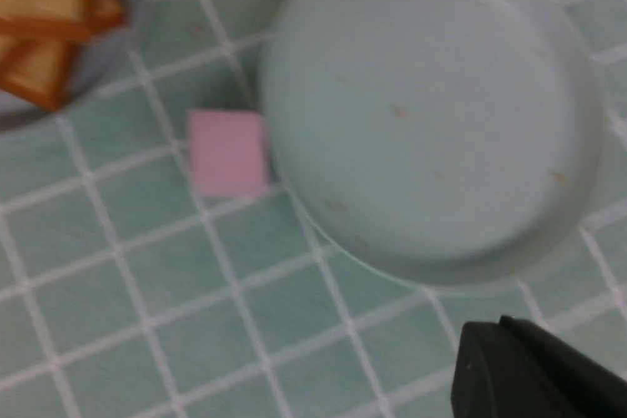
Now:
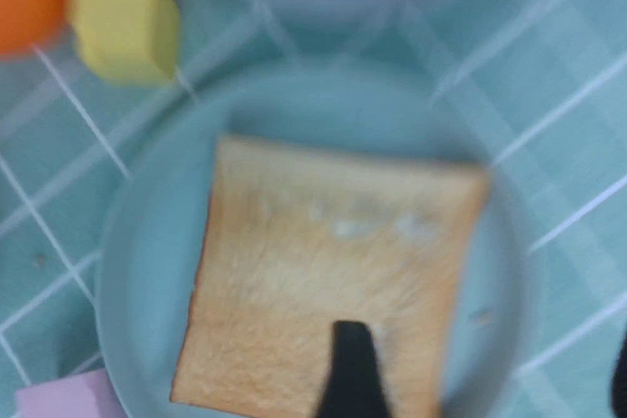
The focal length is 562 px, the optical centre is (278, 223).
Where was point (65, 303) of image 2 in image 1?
[214, 74]
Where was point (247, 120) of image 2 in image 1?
out of view
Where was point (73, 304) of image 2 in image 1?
[220, 75]
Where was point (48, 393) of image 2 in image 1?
[219, 119]
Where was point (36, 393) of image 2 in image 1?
[207, 116]
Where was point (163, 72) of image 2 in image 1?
out of view
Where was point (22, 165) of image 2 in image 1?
out of view
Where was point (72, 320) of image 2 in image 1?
[216, 88]
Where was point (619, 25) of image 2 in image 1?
out of view
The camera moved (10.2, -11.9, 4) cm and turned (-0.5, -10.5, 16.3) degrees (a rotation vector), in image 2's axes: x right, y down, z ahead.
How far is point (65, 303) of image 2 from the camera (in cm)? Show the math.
Match in image 1: (214, 74)
Lens distortion: small
Corrected for the turn = (214, 74) rotated by (0.5, 10.5, -16.3) degrees = (276, 80)
Disparity in y = 80 - 303 = -223 px
Pixels from centre = 80 - 223 = -143 px
Depth = (focal length · move down - pixels from centre · move ahead) / disparity = (562 · (-11.9) - (-143) · 4) / (-223) = (-6687.8 - (-572)) / (-223) = -6115.8 / (-223) = 27.4 cm
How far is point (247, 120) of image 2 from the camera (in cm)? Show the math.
Match in image 1: out of view, so can't triangulate
Estimated depth ≈ 26.1 cm
